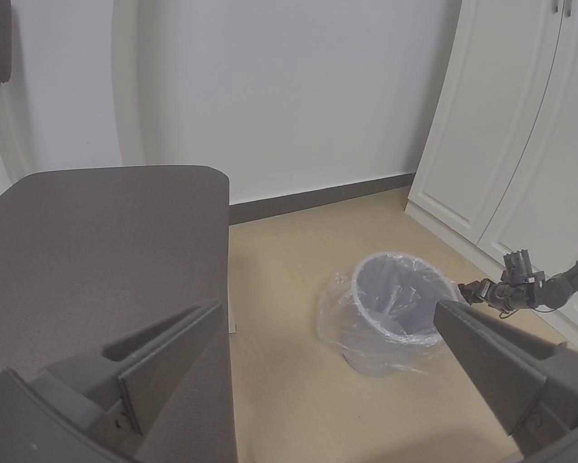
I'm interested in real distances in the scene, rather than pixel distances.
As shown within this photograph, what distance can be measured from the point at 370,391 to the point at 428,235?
29.84 inches

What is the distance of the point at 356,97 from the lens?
2.656ft

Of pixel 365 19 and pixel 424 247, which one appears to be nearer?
pixel 365 19

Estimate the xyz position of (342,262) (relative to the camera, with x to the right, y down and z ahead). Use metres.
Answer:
(0.188, 0.114, 0.823)

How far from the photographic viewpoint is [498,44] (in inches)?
16.92

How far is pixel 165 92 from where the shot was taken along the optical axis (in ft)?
1.809

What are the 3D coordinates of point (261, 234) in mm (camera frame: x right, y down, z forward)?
(-104, 14, 908)

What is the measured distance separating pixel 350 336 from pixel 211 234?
0.310 m

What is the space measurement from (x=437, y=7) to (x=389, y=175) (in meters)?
0.938

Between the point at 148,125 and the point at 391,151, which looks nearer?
the point at 148,125

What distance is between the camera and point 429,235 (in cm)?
96.5

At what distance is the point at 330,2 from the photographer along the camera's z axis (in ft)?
1.726

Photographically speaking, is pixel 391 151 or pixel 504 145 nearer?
pixel 504 145

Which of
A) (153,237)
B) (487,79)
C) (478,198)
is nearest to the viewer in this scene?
(153,237)

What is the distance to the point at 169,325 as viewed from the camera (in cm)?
7.8

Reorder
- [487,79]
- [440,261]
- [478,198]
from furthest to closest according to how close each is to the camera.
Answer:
[440,261], [478,198], [487,79]

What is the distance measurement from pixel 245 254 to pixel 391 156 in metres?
0.893

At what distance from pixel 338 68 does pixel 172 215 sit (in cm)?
79.2

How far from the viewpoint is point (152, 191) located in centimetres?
26.5

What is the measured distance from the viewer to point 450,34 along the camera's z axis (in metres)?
0.751

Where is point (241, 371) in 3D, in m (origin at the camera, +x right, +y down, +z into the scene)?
(-0.118, 0.330, 0.522)

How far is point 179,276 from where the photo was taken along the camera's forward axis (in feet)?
0.595

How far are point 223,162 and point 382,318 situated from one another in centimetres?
67.3
